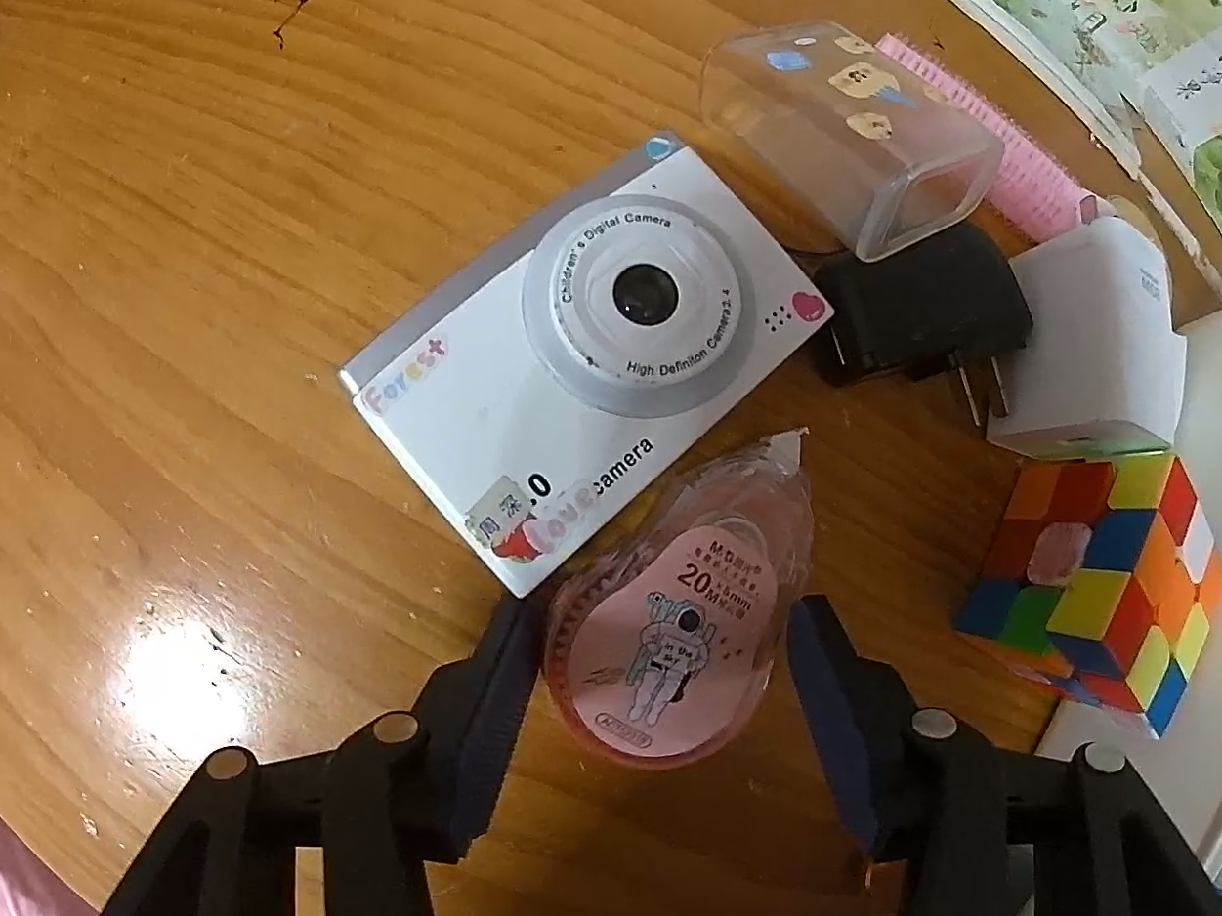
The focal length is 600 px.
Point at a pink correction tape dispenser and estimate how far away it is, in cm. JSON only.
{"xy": [667, 635], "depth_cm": 10.5}
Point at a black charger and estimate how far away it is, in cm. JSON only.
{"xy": [923, 303], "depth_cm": 12.5}
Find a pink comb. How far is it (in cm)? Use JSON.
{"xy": [1030, 166], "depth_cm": 14.2}
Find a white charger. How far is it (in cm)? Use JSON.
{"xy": [1107, 342], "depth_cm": 11.0}
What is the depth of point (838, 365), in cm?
13.3
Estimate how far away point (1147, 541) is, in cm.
10.1
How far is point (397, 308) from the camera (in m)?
0.122
